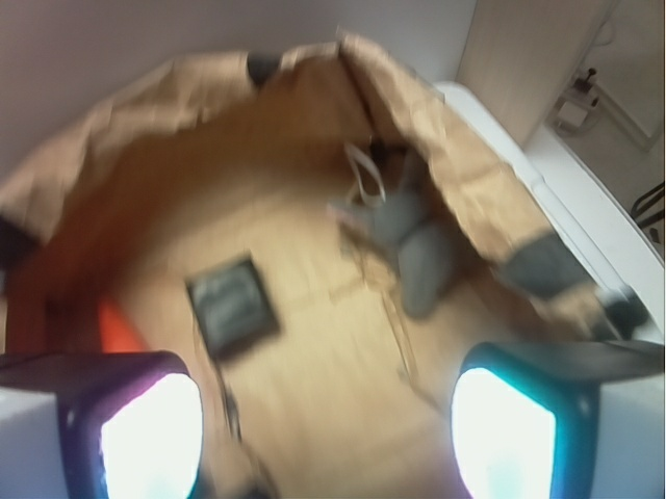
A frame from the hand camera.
Query: What's the depth of pixel <302, 96> in this frame?
Result: Approximately 16.3 cm.
Query: Distance, pixel <281, 143> to pixel <584, 282>?
Result: Approximately 17.0 cm.
Query: I need the actual distance from pixel <341, 148> to pixel <319, 112>, not the on-screen one.
Result: Approximately 3.9 cm.
Query: I need to know: is pixel <584, 282> over 20 cm from the camera?
Result: No.
Query: please estimate depth for pixel <247, 101>
Result: Approximately 16.2 cm.
